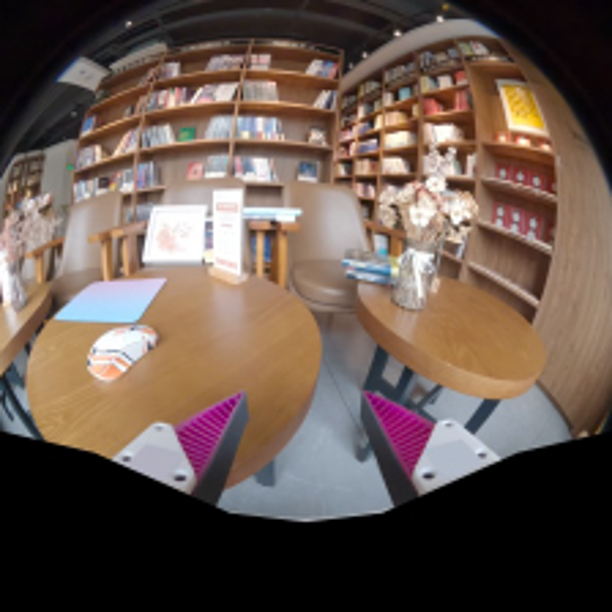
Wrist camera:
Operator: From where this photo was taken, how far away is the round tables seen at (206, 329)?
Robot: Approximately 35 cm.
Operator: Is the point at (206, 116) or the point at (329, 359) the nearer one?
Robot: Going with the point at (329, 359).
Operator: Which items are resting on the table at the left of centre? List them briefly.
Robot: Computer mouse, pink-and-blue mouse pad, framed picture, upright sign
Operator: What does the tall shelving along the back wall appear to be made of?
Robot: Wood
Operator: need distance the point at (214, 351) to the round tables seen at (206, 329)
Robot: Close to 6 cm.
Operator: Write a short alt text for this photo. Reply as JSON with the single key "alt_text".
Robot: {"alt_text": "Fisheye view of a cozy reading area with round tables, chairs, dried flowers and tall bookshelves, with gripper fingers in the foreground"}
